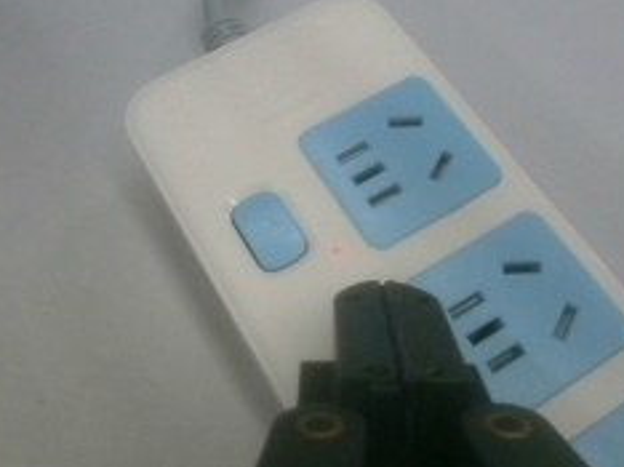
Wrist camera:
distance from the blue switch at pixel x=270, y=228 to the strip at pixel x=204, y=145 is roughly 2.6 centimetres
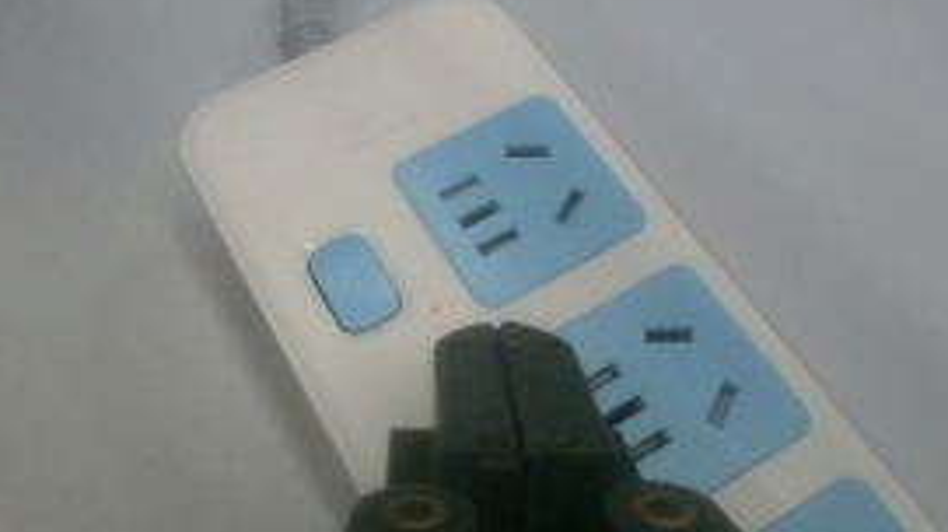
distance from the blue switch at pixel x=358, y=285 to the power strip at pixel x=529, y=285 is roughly 2.9 centimetres
